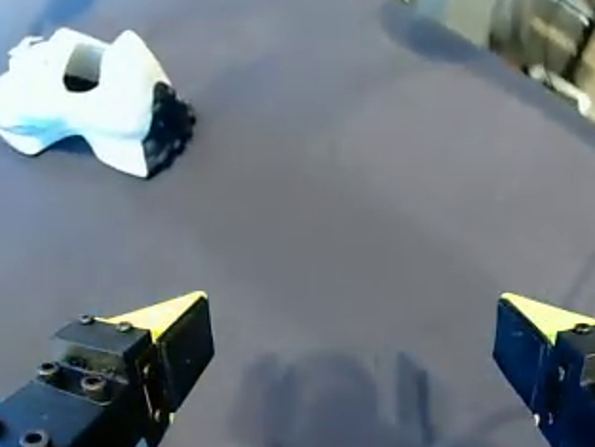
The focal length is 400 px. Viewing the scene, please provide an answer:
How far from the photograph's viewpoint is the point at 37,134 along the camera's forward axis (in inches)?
14.36

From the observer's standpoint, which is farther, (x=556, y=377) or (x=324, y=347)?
(x=324, y=347)

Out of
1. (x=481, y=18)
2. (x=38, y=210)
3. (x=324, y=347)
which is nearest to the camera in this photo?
(x=324, y=347)

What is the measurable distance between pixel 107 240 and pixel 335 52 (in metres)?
0.308

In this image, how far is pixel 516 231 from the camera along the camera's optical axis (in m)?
0.303

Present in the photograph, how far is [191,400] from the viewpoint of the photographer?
270 millimetres

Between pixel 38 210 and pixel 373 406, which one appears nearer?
pixel 373 406

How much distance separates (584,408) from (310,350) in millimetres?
235

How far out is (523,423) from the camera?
0.771 feet

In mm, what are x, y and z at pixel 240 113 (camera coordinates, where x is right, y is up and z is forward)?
(-58, 107, 385)

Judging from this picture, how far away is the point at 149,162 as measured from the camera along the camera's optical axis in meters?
0.346

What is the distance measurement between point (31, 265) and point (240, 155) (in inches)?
9.33

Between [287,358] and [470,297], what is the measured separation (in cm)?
14.3

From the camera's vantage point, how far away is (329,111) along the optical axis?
37.7cm

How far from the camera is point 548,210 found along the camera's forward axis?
0.308 m

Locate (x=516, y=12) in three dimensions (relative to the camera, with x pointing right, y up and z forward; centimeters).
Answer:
(45.9, 43.7, 67.2)

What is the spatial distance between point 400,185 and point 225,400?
0.224 meters

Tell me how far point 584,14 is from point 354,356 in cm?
226.7

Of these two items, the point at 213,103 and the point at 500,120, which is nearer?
the point at 500,120

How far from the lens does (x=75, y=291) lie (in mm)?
314

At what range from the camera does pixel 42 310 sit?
1.006ft

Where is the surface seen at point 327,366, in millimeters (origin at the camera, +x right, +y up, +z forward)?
(19, -102, 275)

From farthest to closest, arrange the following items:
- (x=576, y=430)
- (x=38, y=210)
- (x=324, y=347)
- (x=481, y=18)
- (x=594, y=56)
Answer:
(x=594, y=56)
(x=481, y=18)
(x=38, y=210)
(x=324, y=347)
(x=576, y=430)
